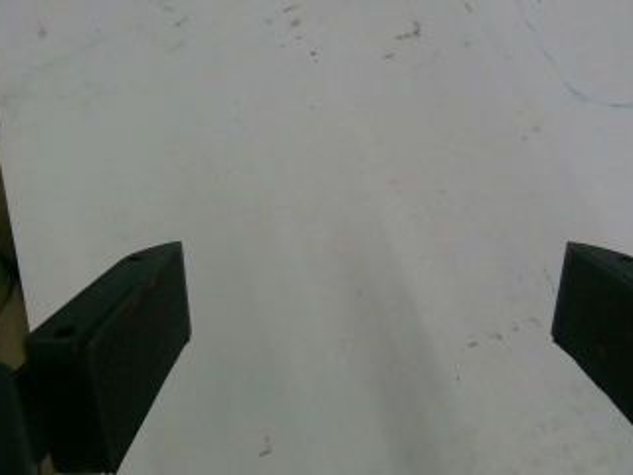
### ok so the spot at pixel 546,347 and the spot at pixel 145,94, which one is further away from the camera in this shot
The spot at pixel 145,94.

### From the camera's point of view, how much farther is the spot at pixel 66,66 than the spot at pixel 341,363 in inches? A rough figure will do.
2 in.

### Who's closer to the camera, the spot at pixel 8,167 or the spot at pixel 630,379?
The spot at pixel 630,379.

